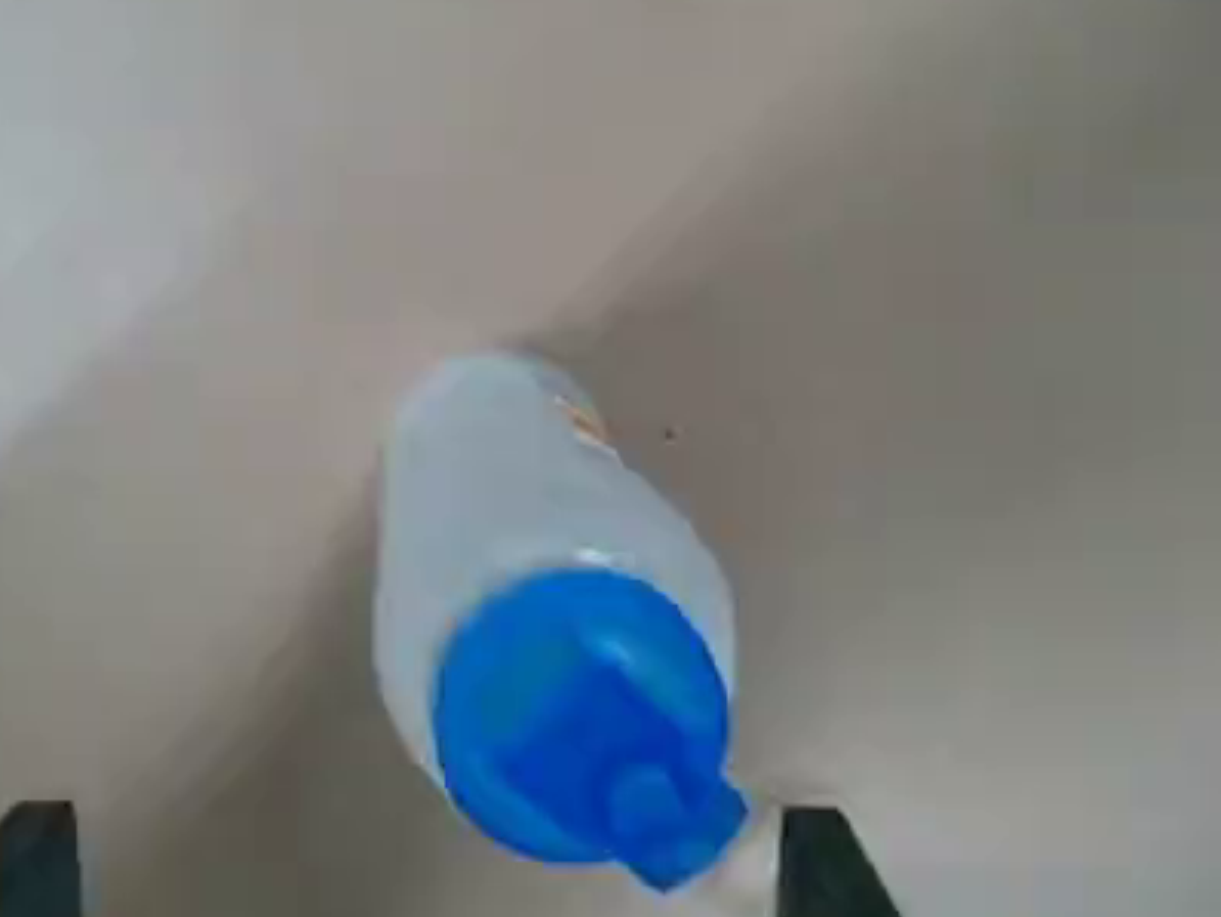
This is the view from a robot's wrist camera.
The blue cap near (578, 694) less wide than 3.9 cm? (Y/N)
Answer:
N
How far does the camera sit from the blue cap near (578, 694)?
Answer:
239 mm
